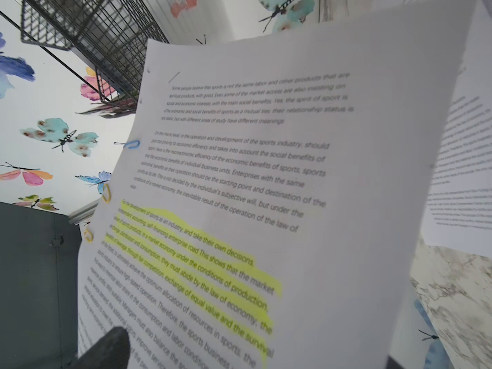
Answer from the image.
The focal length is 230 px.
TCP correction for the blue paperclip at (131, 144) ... 8.0 centimeters left / 4.5 centimeters up
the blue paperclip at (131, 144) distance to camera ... 18.7 centimeters
